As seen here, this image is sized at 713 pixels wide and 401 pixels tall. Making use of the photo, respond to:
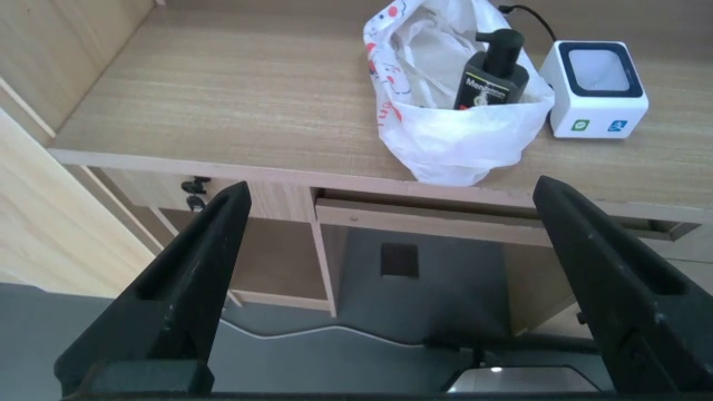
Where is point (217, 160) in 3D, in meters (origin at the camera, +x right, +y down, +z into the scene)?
(-0.159, -0.053, 0.422)

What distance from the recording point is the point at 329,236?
68.6cm

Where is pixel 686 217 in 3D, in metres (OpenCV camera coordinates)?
(0.376, 0.011, 0.413)

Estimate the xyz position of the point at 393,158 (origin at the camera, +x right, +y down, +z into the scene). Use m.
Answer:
(0.044, -0.057, 0.428)

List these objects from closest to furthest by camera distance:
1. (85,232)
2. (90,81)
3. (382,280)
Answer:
(90,81), (85,232), (382,280)

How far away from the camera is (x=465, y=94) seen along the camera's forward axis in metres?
0.400

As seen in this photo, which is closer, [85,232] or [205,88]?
[205,88]

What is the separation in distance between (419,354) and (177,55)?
0.861m

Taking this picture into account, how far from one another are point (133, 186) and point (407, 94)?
39.2cm

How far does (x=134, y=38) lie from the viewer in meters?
0.551

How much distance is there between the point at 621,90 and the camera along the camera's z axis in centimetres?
42.0

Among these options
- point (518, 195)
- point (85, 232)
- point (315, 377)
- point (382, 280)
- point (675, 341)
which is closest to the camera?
point (675, 341)

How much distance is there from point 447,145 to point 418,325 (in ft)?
2.484

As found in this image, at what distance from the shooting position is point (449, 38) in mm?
537

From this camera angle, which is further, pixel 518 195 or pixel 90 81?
pixel 90 81

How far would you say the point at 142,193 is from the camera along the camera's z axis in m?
0.518

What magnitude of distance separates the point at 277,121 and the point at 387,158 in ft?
0.477

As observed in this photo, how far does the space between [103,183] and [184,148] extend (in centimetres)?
18.3

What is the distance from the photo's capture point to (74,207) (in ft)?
1.845

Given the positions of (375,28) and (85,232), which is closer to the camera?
(375,28)

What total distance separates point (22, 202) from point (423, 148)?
0.619 metres

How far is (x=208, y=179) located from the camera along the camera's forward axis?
0.457 m

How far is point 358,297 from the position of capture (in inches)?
41.33
